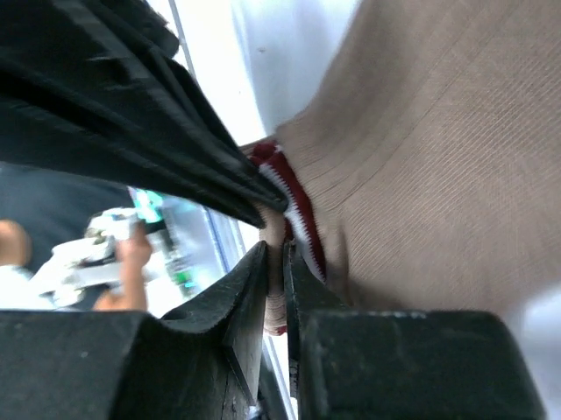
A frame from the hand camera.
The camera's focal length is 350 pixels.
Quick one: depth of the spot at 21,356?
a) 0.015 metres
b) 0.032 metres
b

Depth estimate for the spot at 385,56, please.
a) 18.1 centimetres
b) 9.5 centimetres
b

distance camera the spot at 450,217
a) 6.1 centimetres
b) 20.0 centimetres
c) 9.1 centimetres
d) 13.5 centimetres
c

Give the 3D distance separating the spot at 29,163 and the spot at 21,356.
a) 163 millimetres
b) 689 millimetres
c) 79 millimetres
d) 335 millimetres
c

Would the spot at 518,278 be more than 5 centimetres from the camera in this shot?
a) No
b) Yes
b

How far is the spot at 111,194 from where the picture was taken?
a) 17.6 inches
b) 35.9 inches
b

